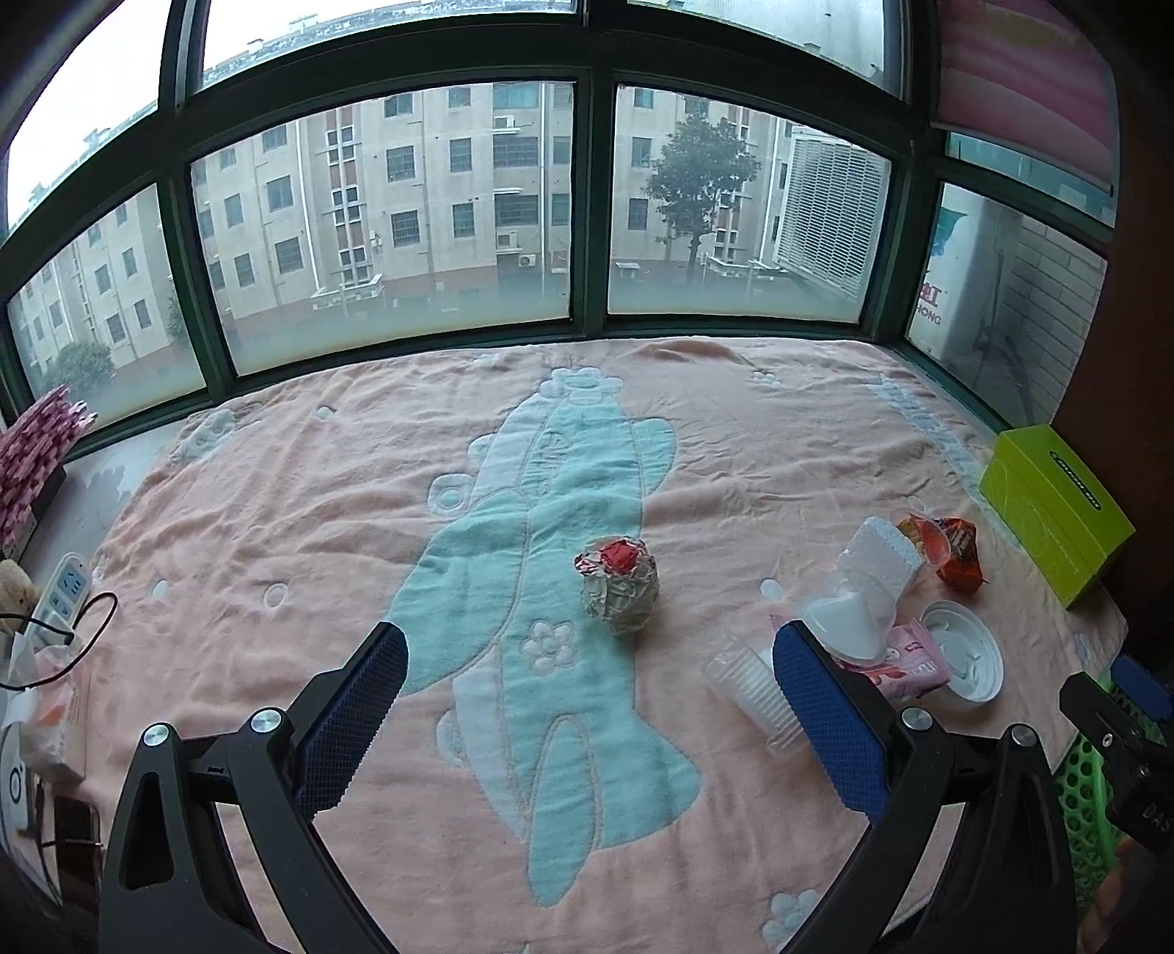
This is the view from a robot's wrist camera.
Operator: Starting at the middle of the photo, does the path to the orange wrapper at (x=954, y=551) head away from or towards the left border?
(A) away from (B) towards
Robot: (A) away from
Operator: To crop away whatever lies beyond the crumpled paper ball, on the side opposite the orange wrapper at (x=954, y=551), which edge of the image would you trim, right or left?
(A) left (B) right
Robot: (A) left
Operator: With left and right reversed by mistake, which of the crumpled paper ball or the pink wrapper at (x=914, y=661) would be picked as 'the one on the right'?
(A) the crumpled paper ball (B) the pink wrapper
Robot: (A) the crumpled paper ball
